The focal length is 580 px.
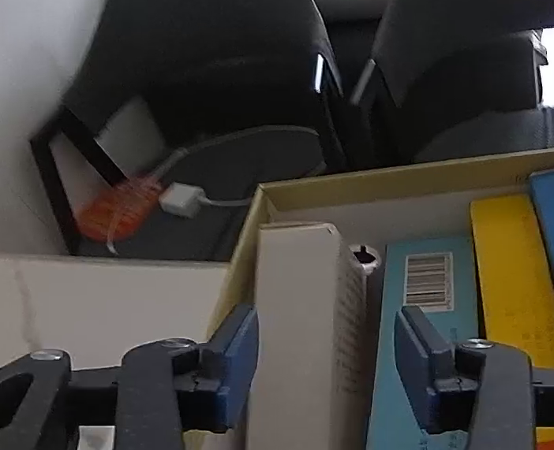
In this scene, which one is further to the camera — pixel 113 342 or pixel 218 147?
pixel 218 147

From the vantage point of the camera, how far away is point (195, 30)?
0.99m

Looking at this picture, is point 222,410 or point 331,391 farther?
point 331,391

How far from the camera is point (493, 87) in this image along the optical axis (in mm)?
907

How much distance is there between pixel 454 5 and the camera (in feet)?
2.46

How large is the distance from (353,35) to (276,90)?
6.58 inches

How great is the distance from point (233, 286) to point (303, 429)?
59mm

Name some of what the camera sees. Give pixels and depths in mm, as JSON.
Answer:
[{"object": "teal packet", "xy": [391, 411], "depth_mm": 193}, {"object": "yellow packet", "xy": [518, 290], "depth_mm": 188}]

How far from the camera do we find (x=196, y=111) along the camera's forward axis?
115.0 cm

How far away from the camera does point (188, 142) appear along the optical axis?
3.860 feet

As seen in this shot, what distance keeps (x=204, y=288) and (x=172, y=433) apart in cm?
31.2

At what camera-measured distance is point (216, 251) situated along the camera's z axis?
0.86 metres

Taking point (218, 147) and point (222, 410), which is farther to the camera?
point (218, 147)

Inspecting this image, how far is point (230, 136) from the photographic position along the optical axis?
1.11 meters

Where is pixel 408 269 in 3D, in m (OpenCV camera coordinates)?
(0.053, 0.018, 0.236)

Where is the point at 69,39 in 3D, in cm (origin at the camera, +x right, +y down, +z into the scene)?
(-39.2, -33.8, 102.0)

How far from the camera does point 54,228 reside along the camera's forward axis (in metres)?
1.00

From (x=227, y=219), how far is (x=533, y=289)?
29.16 inches
